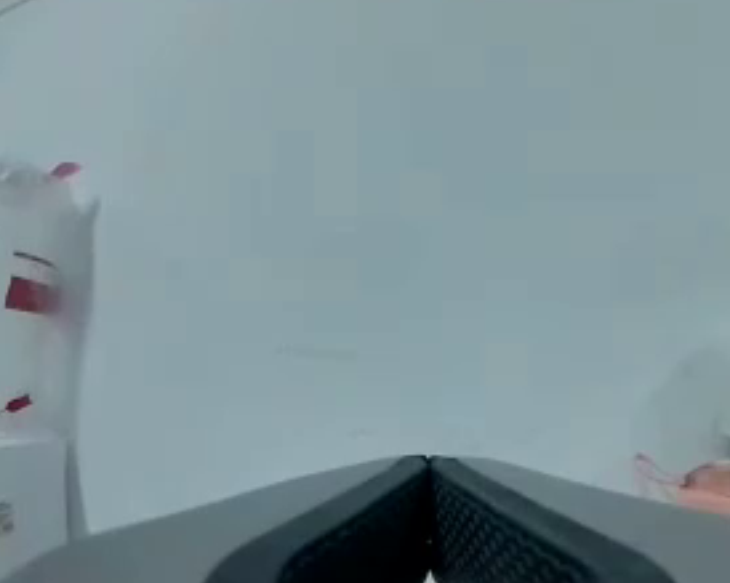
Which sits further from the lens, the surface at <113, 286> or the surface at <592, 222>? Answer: The surface at <113, 286>.
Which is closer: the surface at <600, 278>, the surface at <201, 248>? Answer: The surface at <600, 278>.
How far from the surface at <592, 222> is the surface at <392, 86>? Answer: About 17.6 inches.
